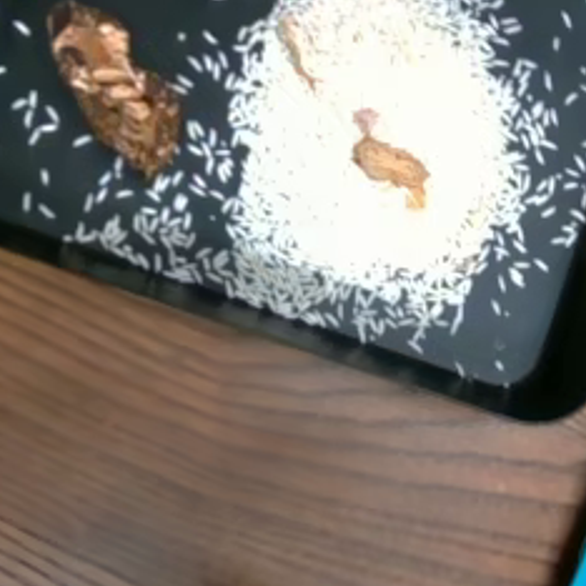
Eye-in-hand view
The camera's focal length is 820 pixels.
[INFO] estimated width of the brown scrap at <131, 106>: 24 mm
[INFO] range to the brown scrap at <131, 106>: 275 mm
